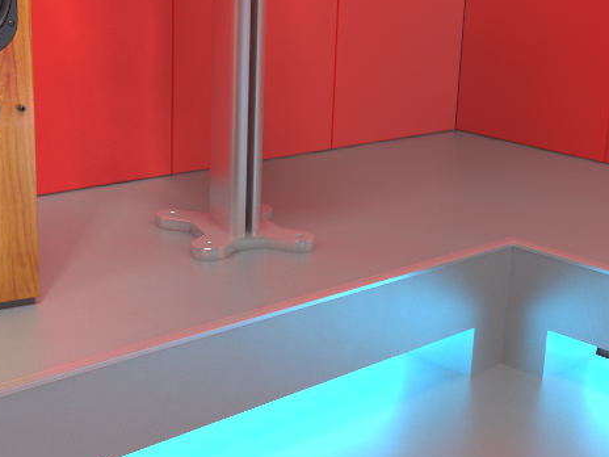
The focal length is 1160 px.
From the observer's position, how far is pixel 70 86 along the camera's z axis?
239 cm

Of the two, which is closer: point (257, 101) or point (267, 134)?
point (257, 101)

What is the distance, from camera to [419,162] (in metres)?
2.87

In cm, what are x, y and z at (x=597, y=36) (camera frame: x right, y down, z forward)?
(74, -49, 291)

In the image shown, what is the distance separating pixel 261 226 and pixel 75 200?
0.43 metres

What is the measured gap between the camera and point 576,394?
7.04 feet

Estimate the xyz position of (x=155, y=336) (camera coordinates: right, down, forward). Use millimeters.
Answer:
(-210, 154, 1683)

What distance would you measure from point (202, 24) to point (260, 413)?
955 millimetres

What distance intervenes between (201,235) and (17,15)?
1.95 feet

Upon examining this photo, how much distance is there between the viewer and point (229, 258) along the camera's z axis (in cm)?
205

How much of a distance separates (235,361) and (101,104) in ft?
2.90

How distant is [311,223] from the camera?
2285mm

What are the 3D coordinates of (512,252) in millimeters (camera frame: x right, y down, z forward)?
(401, 47, 2218)

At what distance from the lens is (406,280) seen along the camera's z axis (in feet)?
6.59

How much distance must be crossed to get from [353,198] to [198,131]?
403mm

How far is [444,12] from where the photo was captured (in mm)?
3143

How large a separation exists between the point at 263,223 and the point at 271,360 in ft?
1.41

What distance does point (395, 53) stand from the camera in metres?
3.04

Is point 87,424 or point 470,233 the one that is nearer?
point 87,424

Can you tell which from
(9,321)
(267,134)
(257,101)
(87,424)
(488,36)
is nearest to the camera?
(87,424)

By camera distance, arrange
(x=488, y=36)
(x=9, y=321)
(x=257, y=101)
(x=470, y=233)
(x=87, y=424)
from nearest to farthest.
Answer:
(x=87, y=424)
(x=9, y=321)
(x=257, y=101)
(x=470, y=233)
(x=488, y=36)

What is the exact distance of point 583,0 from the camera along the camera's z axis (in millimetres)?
2922
